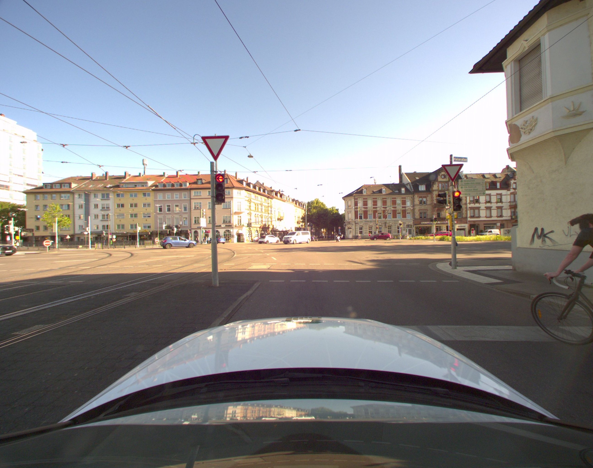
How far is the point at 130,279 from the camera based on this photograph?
755 centimetres

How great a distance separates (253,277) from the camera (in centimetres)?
743

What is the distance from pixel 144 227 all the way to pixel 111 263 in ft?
183

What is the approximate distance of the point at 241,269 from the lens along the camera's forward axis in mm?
9130

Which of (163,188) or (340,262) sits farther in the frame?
(163,188)

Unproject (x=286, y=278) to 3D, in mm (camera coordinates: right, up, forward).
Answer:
(-484, -1522, 7451)

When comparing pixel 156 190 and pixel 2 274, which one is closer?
pixel 2 274

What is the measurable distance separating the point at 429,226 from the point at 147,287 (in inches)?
2493

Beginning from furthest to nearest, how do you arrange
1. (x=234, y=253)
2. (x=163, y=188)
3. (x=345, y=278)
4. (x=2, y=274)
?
(x=163, y=188) → (x=234, y=253) → (x=2, y=274) → (x=345, y=278)

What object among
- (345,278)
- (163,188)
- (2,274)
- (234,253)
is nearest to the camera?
(345,278)

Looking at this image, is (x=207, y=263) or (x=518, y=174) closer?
(x=518, y=174)

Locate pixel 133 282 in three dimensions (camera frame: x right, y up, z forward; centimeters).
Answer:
(-535, -156, 710)

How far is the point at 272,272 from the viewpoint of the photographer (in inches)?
330

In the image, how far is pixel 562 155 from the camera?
6.12 m

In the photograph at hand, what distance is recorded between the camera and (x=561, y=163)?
620 cm

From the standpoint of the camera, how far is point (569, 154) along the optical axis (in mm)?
6009

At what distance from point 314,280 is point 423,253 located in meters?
11.3

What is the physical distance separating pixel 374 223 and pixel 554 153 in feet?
172

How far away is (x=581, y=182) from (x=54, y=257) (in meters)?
31.7

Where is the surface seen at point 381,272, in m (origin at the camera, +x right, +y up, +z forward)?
(3.11, -1.50, 8.57)

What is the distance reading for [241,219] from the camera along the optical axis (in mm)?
59029

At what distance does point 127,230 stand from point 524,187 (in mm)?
73611

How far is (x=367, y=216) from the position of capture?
5743cm
